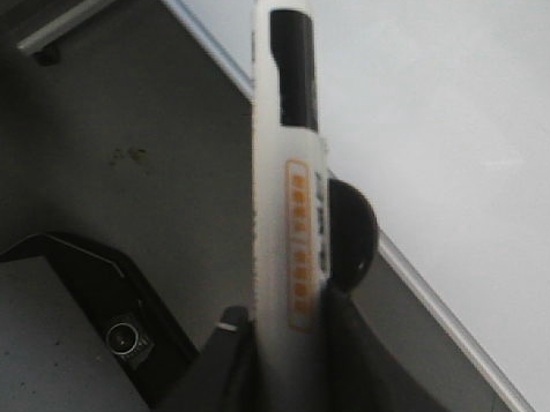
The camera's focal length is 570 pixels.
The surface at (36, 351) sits 28.6in from the camera.
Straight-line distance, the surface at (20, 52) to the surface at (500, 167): 42.9in.
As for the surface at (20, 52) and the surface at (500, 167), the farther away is the surface at (20, 52).
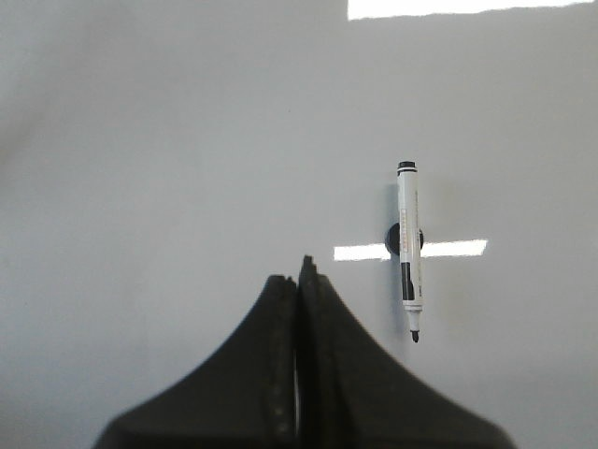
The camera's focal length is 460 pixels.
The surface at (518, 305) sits 14.3in from the camera.
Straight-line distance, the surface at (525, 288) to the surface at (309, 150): 8.1in.
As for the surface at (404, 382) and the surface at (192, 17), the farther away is the surface at (192, 17).
